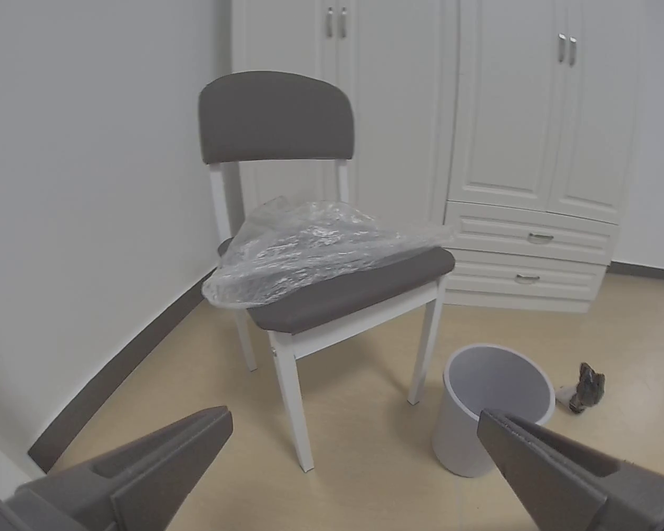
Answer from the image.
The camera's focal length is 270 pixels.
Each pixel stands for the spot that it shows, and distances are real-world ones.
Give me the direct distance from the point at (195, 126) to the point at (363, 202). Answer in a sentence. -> The actual distance between the point at (195, 126) and the point at (363, 202) is close to 77.7 cm.
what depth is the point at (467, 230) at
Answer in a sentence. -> The point at (467, 230) lies at roughly 95.1 cm from the camera.
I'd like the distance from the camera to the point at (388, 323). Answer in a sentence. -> The range from the camera to the point at (388, 323) is 101.4 cm.
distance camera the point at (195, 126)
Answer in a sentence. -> From where the picture was taken, the point at (195, 126) is about 102.4 cm away.
